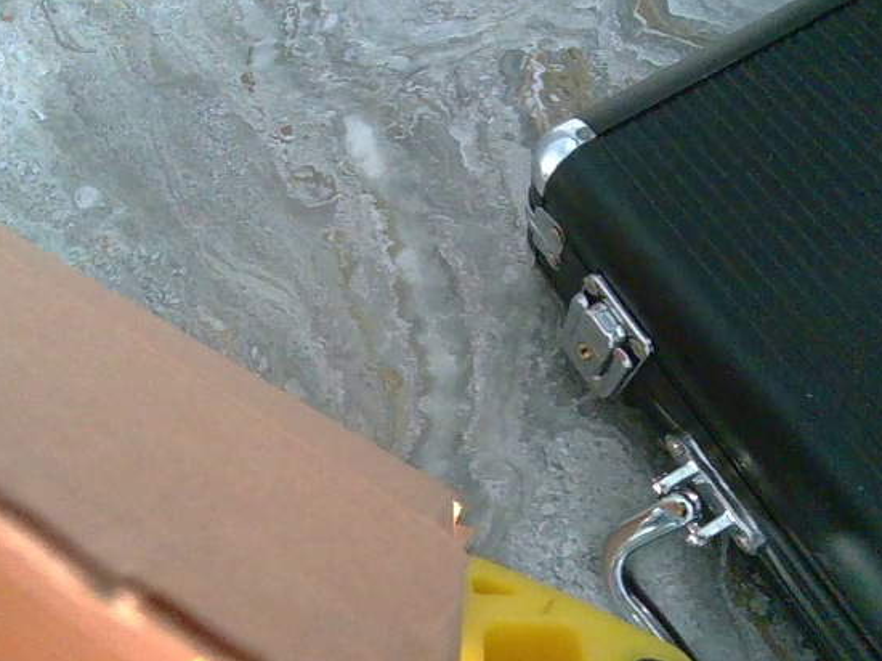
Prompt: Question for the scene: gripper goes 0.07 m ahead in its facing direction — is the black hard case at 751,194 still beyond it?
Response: yes

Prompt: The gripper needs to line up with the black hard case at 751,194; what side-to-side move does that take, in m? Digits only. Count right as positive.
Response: 0.078

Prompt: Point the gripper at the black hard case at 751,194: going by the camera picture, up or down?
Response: up

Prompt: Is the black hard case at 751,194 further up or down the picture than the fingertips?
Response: up

